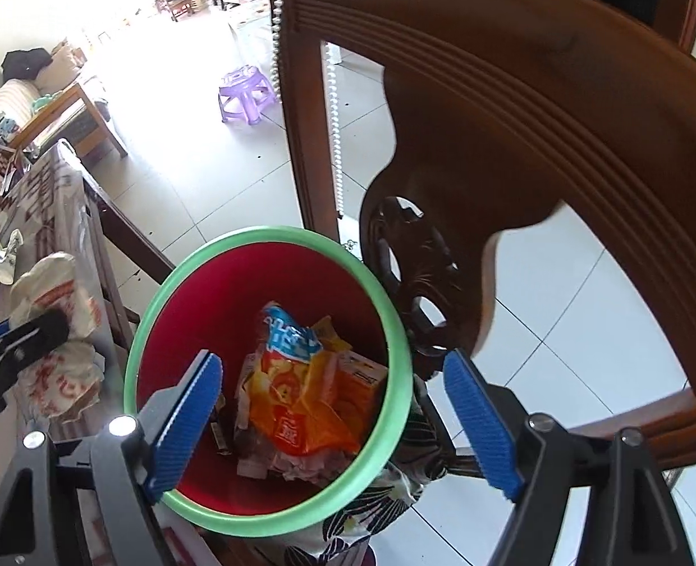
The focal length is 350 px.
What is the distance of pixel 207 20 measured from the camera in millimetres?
2835

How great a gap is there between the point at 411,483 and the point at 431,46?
47.6cm

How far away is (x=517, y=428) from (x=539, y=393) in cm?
96.8

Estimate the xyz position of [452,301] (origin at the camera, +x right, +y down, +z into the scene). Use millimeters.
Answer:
(75, 14, 240)

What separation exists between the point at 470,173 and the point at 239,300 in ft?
0.841

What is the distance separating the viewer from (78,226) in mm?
352

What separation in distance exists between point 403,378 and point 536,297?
95.1 centimetres

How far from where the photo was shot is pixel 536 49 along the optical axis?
0.098 metres

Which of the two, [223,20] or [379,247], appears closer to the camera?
[379,247]

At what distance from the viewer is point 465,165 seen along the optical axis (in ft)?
0.570

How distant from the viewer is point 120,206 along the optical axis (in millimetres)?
1446

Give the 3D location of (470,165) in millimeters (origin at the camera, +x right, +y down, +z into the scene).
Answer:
(66, -62, 171)

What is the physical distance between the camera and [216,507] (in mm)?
194

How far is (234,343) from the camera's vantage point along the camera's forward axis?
373mm

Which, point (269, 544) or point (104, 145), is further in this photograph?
point (104, 145)

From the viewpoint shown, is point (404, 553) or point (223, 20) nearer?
point (404, 553)

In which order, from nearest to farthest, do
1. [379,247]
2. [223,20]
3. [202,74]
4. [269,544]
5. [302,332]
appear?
[302,332] < [379,247] < [269,544] < [202,74] < [223,20]

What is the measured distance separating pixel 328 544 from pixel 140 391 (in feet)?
1.050

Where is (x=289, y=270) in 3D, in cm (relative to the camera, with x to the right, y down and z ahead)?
(-5.3, -1.2, 31.5)

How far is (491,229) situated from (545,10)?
0.118 metres

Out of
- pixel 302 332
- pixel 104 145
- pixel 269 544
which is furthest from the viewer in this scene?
pixel 104 145

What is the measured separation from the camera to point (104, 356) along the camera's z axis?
0.262m

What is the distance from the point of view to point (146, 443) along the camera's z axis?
0.218 feet
